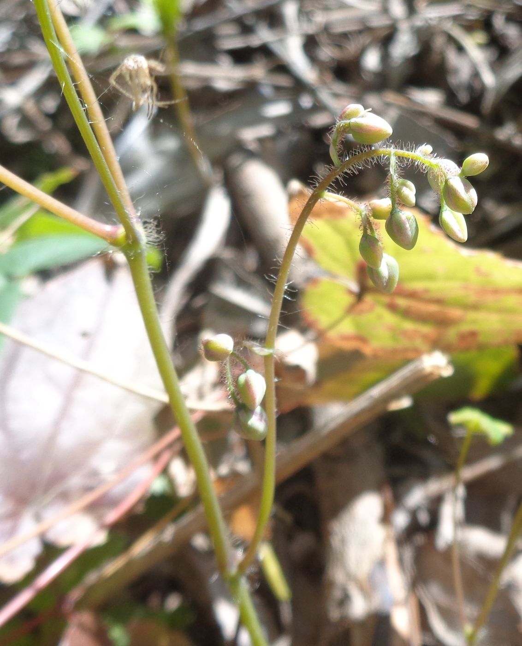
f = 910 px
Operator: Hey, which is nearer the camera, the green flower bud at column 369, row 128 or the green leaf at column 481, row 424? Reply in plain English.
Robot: Depth-wise, of the green flower bud at column 369, row 128 and the green leaf at column 481, row 424, the nearer is the green flower bud.
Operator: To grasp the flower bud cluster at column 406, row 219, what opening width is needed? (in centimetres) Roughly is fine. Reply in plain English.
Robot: To fit around the flower bud cluster at column 406, row 219, the fingers should spread 2 centimeters.
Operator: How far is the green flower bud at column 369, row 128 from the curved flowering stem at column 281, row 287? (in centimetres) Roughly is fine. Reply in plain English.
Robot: The distance from the green flower bud at column 369, row 128 to the curved flowering stem at column 281, row 287 is 2 centimeters.
